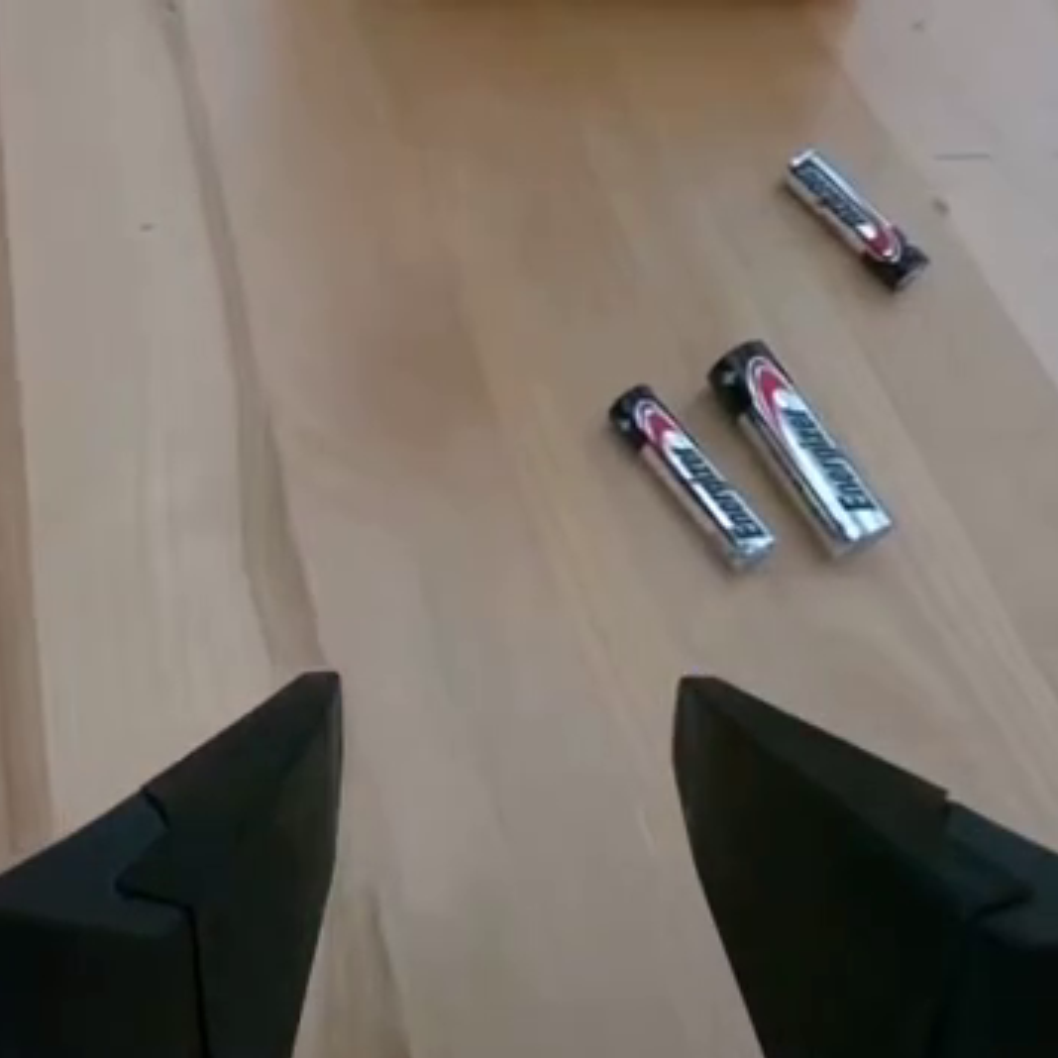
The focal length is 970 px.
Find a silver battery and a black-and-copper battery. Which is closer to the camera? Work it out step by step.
Silver battery: pixel (872, 236), depth ≈ 23.5 cm
Black-and-copper battery: pixel (646, 426), depth ≈ 19.4 cm
Comparison: 19.4 < 23.5
Closer to the camera: black-and-copper battery
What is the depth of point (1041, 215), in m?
0.258
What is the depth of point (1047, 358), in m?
0.231
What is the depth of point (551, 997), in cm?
14.4
